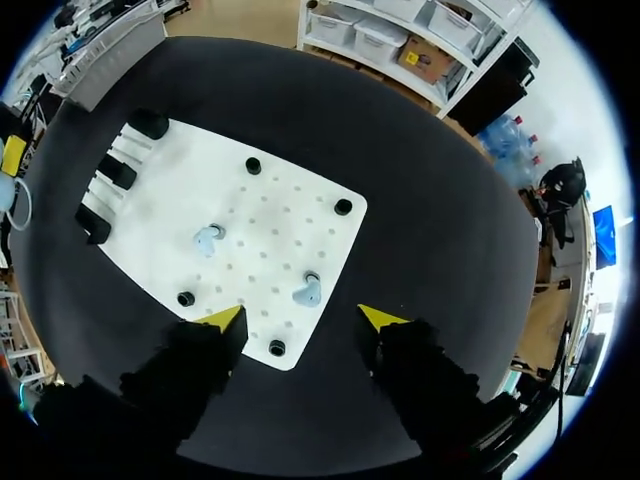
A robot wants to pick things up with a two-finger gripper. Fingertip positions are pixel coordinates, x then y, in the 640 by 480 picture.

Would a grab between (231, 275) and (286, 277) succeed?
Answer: No

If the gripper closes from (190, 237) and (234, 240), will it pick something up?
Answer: Yes

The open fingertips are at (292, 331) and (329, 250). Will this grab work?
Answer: Yes

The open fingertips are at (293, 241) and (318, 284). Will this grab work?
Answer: No

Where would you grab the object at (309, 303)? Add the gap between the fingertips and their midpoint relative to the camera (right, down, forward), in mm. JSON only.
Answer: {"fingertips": [[294, 270], [318, 313]], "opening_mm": 36, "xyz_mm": [-1, 42, 148]}

